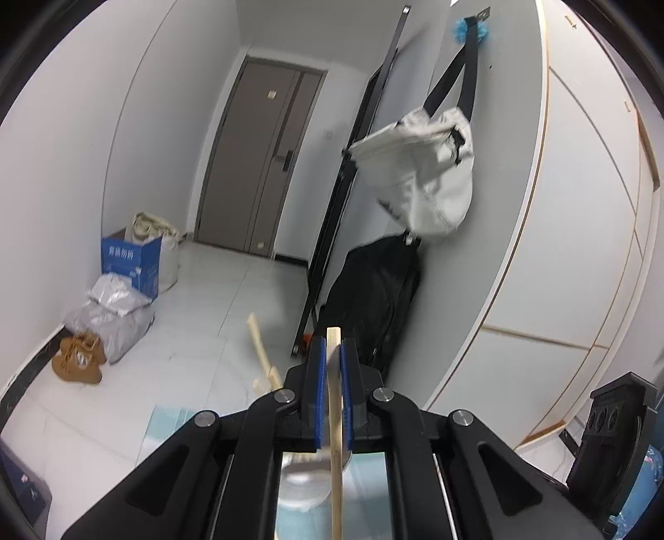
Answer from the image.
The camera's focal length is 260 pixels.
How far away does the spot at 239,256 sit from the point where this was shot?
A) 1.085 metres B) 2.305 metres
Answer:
B
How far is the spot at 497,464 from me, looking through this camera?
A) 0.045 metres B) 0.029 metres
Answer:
A
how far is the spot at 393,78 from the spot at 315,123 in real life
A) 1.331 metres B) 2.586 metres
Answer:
A
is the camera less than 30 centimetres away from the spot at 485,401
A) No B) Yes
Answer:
A
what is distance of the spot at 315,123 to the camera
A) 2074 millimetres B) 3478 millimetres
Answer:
A
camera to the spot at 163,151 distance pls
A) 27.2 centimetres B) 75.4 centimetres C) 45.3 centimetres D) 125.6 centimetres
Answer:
D
